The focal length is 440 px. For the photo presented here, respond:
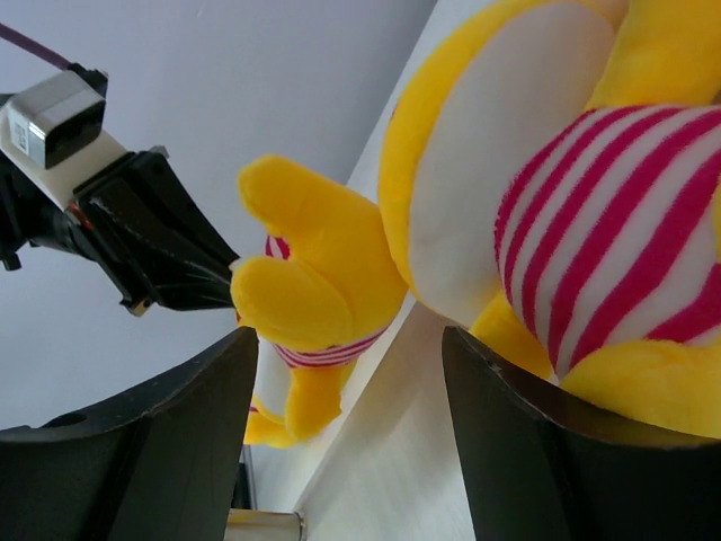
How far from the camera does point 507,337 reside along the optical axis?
0.13m

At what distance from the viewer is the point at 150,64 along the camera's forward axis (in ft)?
1.84

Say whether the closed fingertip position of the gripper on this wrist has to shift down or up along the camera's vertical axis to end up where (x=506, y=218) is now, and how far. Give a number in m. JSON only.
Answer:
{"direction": "up", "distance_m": 0.037}

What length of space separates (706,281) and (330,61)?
62.9cm

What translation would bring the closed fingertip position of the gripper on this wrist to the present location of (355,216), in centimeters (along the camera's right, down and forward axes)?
(0.1, -4.6, 5.1)

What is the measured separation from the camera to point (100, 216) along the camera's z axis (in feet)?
0.90

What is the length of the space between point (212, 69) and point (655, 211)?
0.61m

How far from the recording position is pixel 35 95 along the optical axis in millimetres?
234

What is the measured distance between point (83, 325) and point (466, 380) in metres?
0.73

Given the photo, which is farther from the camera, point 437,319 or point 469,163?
point 437,319

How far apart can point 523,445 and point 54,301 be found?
75.9 cm

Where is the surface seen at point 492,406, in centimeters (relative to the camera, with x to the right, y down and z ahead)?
(2.9, 2.9, 9.6)

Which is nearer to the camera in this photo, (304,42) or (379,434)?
(379,434)

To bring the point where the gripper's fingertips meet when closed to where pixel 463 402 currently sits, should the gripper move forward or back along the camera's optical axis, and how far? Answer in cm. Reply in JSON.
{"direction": "back", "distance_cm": 2.8}

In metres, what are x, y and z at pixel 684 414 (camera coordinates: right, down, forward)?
(0.055, 0.024, 0.074)

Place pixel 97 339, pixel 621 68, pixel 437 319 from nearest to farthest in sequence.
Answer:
1. pixel 621 68
2. pixel 437 319
3. pixel 97 339

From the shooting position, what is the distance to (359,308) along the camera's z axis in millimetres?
201

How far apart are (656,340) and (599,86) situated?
0.07 metres

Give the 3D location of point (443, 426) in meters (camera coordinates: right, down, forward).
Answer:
(0.042, 0.077, 0.221)

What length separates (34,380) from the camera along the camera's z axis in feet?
2.30

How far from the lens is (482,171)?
139 mm

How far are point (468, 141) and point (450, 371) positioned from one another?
0.239ft

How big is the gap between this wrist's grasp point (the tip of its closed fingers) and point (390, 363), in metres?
0.14

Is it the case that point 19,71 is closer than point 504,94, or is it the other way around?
point 504,94

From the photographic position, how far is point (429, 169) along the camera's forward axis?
0.488 ft

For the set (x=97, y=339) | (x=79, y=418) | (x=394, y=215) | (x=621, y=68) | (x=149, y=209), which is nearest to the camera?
(x=79, y=418)

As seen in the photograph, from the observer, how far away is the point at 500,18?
0.13 metres
